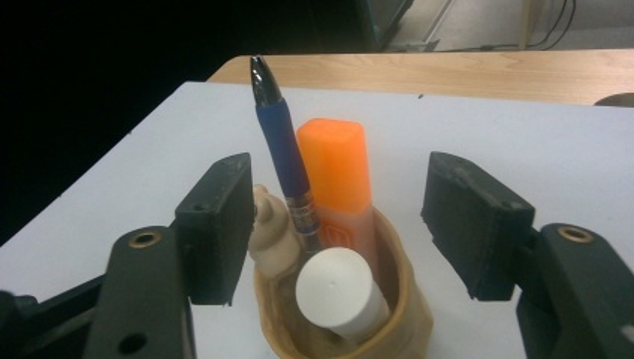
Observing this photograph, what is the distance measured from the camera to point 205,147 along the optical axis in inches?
15.04

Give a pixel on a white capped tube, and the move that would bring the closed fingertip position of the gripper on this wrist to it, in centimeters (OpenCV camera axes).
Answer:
(337, 292), offset (-0.2, 3.0, -0.7)

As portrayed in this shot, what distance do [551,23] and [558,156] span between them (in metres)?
1.58

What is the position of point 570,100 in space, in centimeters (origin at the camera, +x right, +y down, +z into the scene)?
(21.1, -6.5, 26.7)

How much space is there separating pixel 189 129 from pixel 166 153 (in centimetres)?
4.4

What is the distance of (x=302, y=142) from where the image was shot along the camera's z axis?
0.412 feet

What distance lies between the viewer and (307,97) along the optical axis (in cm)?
37.4

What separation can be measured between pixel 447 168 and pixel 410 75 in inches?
11.99

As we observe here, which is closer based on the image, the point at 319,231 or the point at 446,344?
the point at 319,231

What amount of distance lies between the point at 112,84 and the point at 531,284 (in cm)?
86.0

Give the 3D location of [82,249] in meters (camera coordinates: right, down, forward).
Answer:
(-0.243, 0.073, 0.335)

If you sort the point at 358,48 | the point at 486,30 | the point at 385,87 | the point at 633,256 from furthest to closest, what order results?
the point at 486,30 > the point at 358,48 > the point at 385,87 > the point at 633,256

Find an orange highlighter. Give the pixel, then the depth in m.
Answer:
[337,180], 0.124 m

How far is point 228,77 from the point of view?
521 millimetres

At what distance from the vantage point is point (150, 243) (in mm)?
70

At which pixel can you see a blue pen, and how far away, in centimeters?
(280, 141), 12.1 centimeters

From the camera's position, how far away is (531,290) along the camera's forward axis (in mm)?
71

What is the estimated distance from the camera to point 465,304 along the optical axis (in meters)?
0.18

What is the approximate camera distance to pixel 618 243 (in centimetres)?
17.2
